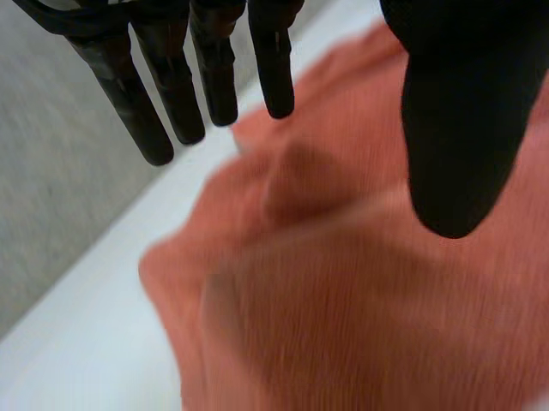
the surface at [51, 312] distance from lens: 0.42 m
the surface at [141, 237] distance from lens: 0.41 m
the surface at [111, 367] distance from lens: 0.25 m
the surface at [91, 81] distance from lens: 0.50 m
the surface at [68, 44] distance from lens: 0.48 m
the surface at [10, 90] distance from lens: 0.45 m
